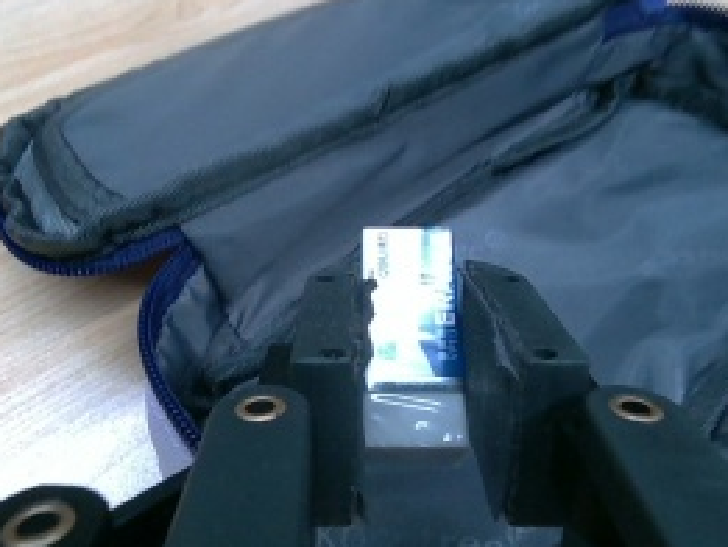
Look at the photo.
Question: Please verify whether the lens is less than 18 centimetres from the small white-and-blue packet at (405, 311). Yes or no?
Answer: yes

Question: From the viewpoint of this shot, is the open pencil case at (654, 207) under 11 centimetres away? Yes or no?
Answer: no

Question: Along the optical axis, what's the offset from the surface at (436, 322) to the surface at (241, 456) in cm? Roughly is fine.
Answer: -4 centimetres

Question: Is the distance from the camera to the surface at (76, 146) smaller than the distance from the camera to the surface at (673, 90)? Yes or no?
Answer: yes

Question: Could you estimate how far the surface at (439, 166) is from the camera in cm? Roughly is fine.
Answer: 19 centimetres

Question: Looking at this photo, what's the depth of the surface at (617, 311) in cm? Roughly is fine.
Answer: 17 centimetres

